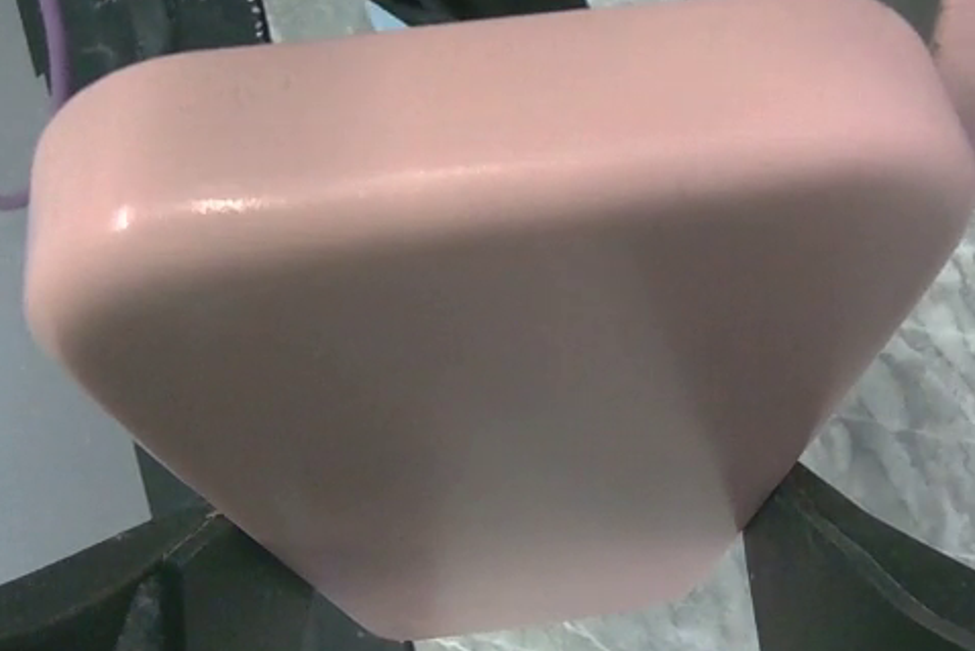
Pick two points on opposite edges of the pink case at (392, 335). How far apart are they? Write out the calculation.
Real size: about 6.3 cm
Opposite edges: (71, 372), (932, 275)
Size in the image = sqrt((932 - 71)^2 + (372 - 275)^2) = 866 px
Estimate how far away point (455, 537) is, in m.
0.107
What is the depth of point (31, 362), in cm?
42.8
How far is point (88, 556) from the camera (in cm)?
9.4
